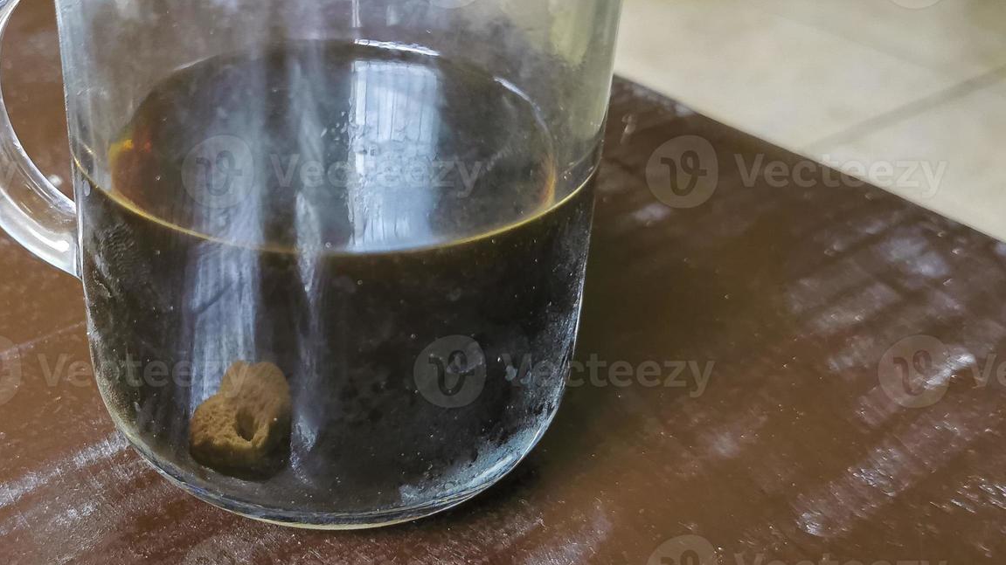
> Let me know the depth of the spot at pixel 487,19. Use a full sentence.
The distance from the camera to the spot at pixel 487,19 is 12.4 inches.
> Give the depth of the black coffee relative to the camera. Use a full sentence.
The estimated depth of the black coffee from the camera is 10.7 inches.
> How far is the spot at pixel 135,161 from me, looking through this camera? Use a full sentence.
From where the picture was taken, the spot at pixel 135,161 is about 11.5 inches away.
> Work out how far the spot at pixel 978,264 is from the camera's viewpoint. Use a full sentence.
The camera sees the spot at pixel 978,264 at a depth of 15.0 inches.
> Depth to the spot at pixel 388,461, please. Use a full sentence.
Looking through the camera, the spot at pixel 388,461 is about 11.2 inches away.
